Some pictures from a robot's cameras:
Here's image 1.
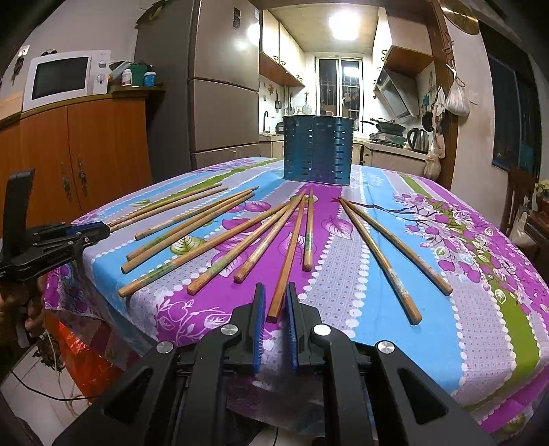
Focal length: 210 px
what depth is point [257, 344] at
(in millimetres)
71 millimetres

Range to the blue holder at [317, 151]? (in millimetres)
389 millimetres

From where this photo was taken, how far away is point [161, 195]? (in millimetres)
370 millimetres

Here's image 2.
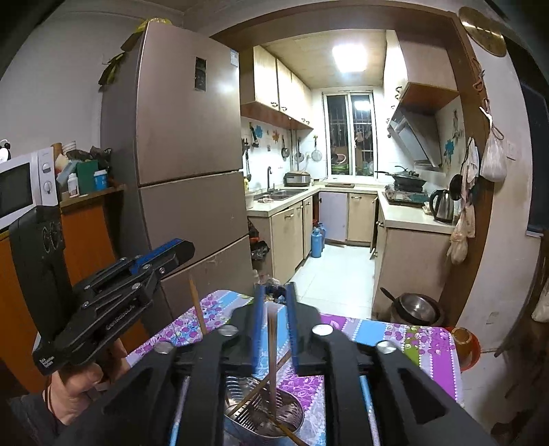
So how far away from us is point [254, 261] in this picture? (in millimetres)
1656 millimetres

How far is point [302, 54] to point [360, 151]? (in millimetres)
1709 millimetres

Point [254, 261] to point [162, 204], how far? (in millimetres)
1069 millimetres

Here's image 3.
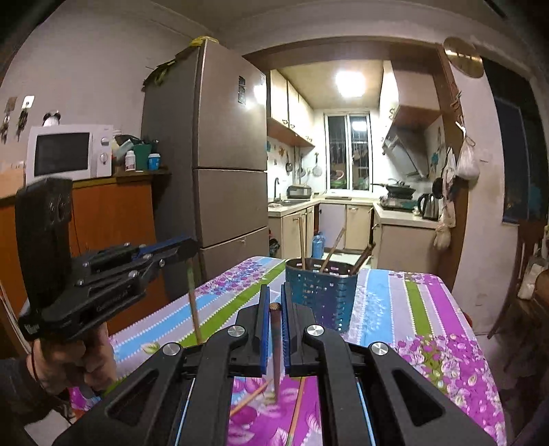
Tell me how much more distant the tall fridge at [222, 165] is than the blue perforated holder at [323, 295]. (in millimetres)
539 millimetres

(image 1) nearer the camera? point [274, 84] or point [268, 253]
Point [268, 253]

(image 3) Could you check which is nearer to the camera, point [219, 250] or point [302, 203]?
Point [219, 250]

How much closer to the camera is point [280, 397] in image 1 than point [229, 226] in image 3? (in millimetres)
930 millimetres

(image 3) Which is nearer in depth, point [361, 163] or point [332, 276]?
Point [332, 276]

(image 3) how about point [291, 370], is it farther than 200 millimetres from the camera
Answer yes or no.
No

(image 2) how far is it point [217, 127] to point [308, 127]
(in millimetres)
2295 millimetres

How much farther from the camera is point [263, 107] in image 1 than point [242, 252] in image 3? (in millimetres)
1341 millimetres

